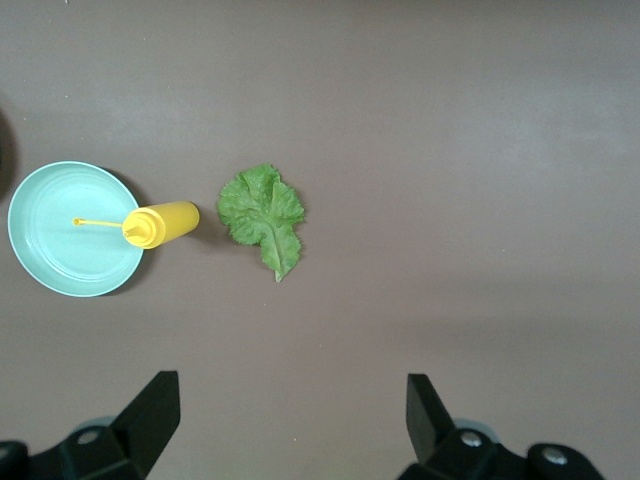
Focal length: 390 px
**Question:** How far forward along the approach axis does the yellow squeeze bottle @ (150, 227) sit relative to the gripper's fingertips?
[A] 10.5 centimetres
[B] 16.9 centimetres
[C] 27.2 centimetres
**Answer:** C

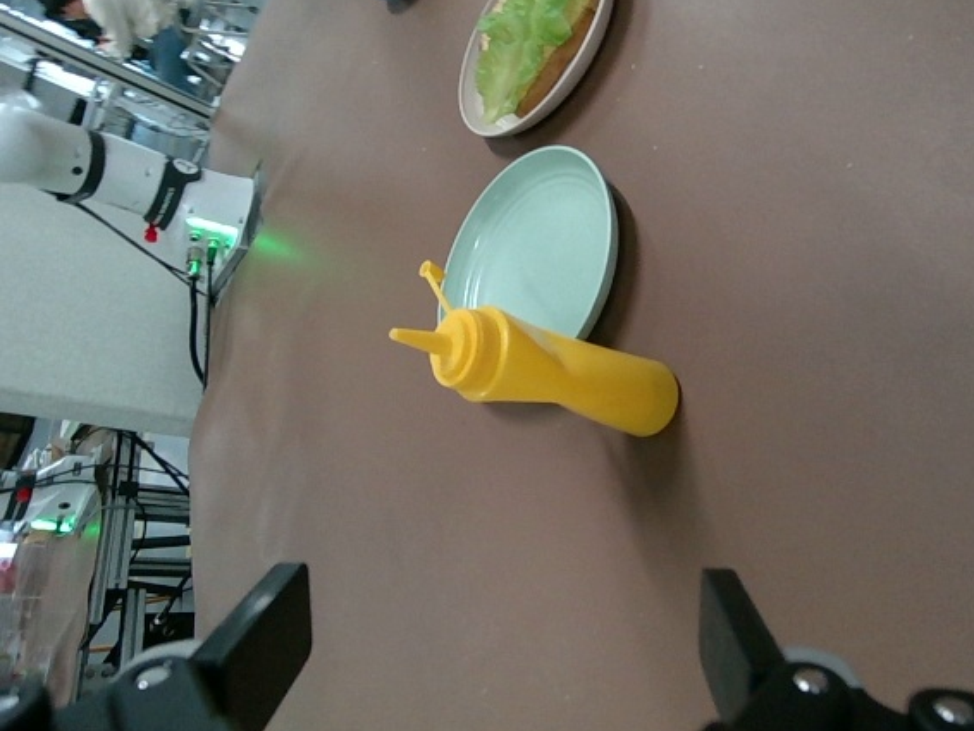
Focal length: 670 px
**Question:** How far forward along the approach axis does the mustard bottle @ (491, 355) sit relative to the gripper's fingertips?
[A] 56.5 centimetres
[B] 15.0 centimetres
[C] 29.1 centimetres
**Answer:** B

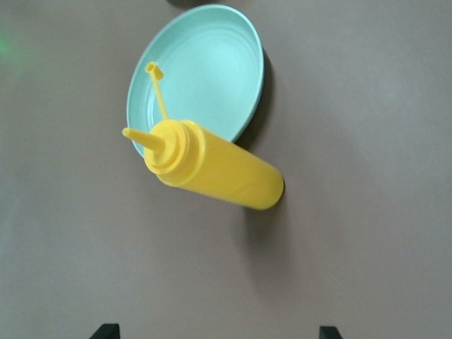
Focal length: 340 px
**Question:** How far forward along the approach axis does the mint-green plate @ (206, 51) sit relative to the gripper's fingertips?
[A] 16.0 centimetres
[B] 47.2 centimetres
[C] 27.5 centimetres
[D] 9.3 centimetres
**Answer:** C

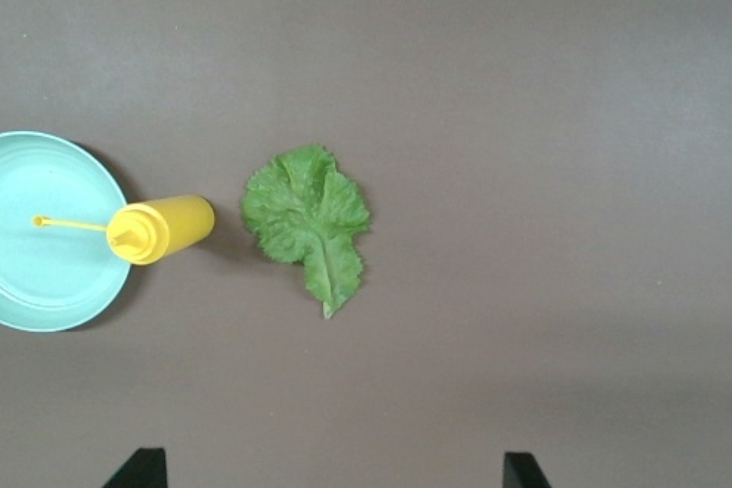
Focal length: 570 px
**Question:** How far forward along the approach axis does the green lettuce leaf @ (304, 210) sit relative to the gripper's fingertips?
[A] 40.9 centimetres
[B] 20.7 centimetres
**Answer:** A

